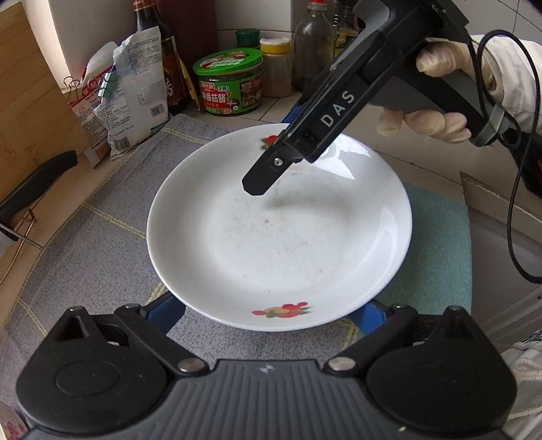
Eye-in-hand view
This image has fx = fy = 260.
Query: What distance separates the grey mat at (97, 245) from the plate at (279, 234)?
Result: Around 19.5 centimeters.
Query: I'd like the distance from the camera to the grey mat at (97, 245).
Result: Around 22.3 centimeters.
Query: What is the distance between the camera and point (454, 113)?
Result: Around 13.6 centimeters.
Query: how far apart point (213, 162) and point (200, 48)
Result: Around 30.4 centimeters.
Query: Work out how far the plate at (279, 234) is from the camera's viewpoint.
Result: Around 17.4 centimeters.
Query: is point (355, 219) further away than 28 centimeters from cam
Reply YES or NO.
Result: NO.
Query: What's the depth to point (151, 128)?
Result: Around 31.6 centimeters.
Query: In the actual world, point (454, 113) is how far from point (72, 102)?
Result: Around 43.5 centimeters.
